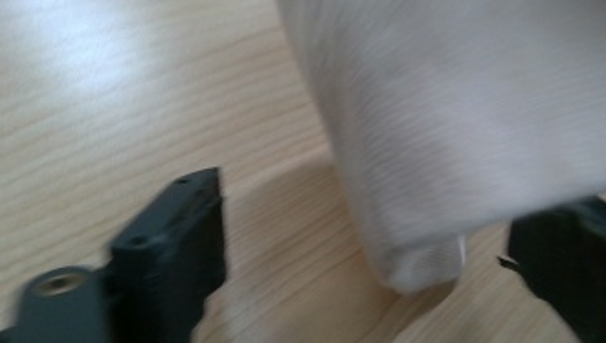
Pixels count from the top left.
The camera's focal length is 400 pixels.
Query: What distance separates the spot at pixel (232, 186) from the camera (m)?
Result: I'd estimate 0.143 meters.
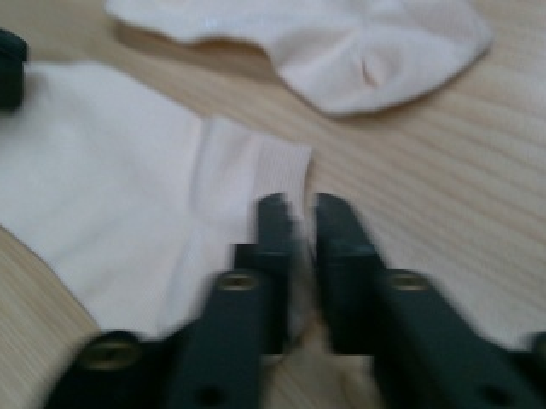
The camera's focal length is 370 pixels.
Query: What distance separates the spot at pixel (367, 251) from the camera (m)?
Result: I'd estimate 0.075 meters.
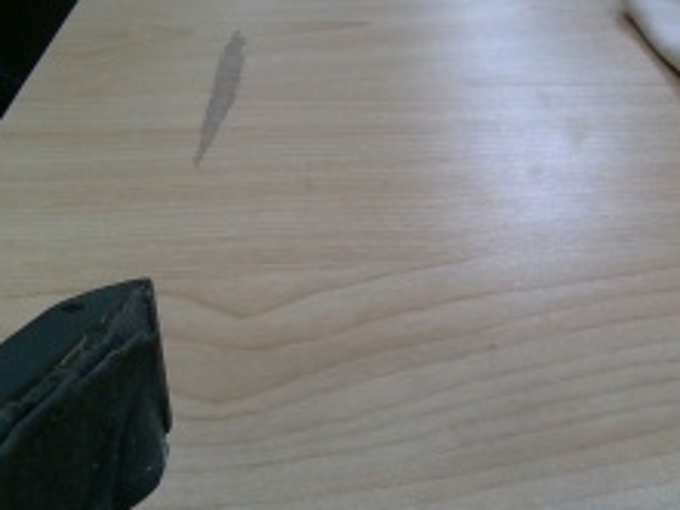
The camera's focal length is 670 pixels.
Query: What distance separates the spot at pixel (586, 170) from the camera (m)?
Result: I'd estimate 0.198 meters.
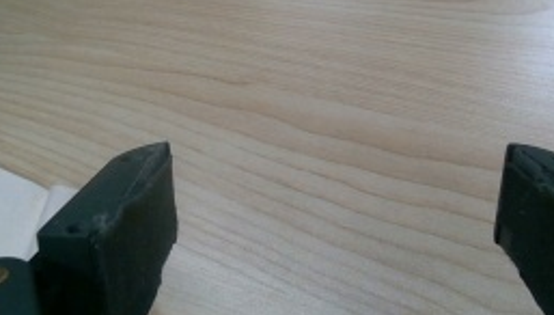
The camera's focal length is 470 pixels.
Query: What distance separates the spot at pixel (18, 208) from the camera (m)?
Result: I'd estimate 0.189 meters.
